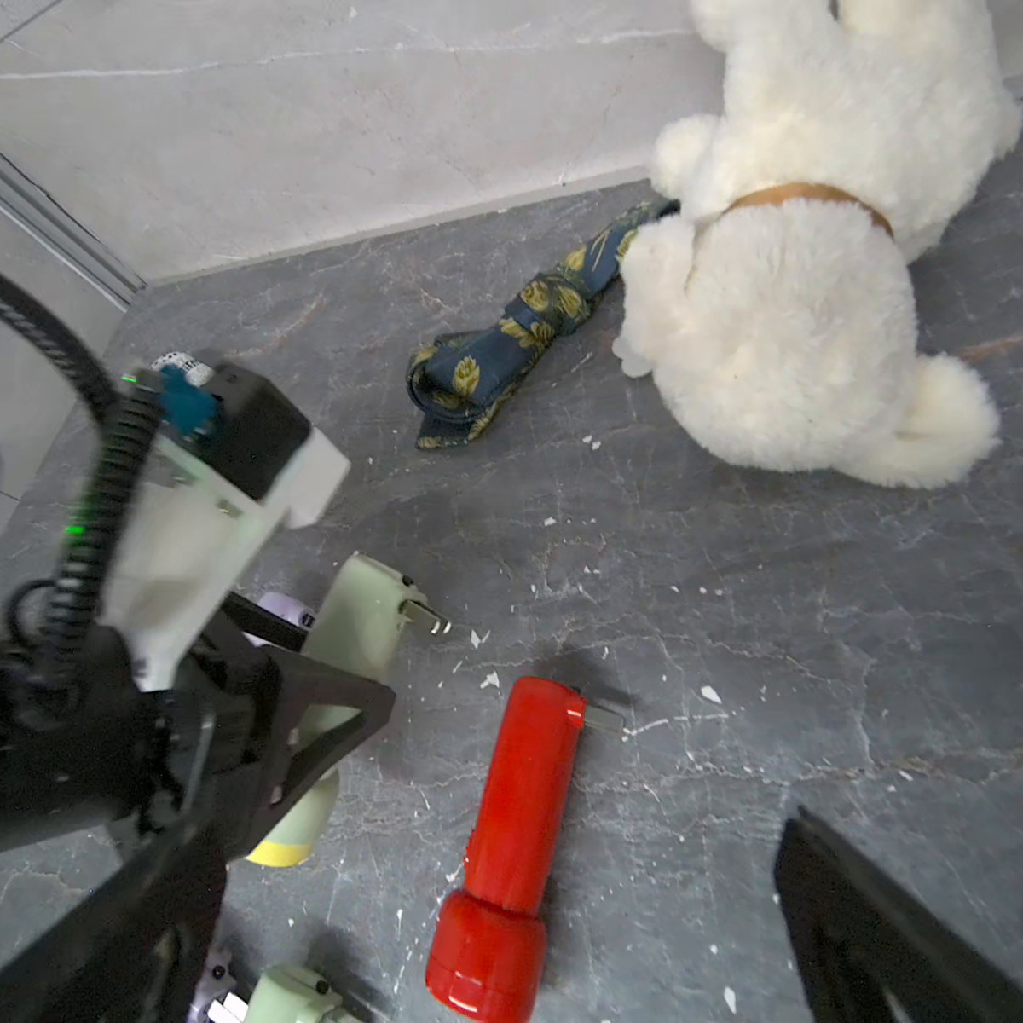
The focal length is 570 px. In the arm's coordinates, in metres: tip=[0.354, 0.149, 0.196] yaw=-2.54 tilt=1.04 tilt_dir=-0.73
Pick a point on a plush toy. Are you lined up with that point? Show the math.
Plush toy: at (824, 179)
Where the gripper would land if it went straight down: (676, 861)
Gap right in the image ~ 0.108 m
Gap up in the image ~ 0.230 m
Image right, in the arm's axes = (cos(yaw), sin(yaw)) = (cos(-2.54), sin(-2.54)) = (-0.824, -0.566)
Image up, in the arm's axes = (-sin(yaw), cos(yaw)) = (0.566, -0.824)
Move = gap right * image right + gap up * image up = 0.108 * (-0.824, -0.566) + 0.230 * (0.566, -0.824) = (0.041, -0.251) m
New position = tip + move = (0.354, 0.149) + (0.041, -0.251) = (0.395, -0.102) m
Length of the move = sqrt(0.041**2 + (-0.251)**2) = 0.254 m
Lined up (within 0.02 m)? 0.254 >= 0.02, so no
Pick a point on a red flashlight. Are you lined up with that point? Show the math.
Red flashlight: at (483, 971)
Where the gripper would land if it went straight down: (676, 861)
Gap right in the image ~ -0.070 m
Gap up in the image ~ -0.035 m
Image right, in the arm's axes = (cos(yaw), sin(yaw)) = (cos(-2.54), sin(-2.54)) = (-0.824, -0.566)
Image up, in the arm's axes = (-sin(yaw), cos(yaw)) = (0.566, -0.824)
Move = gap right * image right + gap up * image up = -0.070 * (-0.824, -0.566) + (-0.035) * (0.566, -0.824) = (0.038, 0.068) m
New position = tip + move = (0.354, 0.149) + (0.038, 0.068) = (0.392, 0.217) m
Length of the move = sqrt(0.038**2 + 0.068**2) = 0.078 m
Lined up (within 0.02 m)? 0.078 >= 0.02, so no
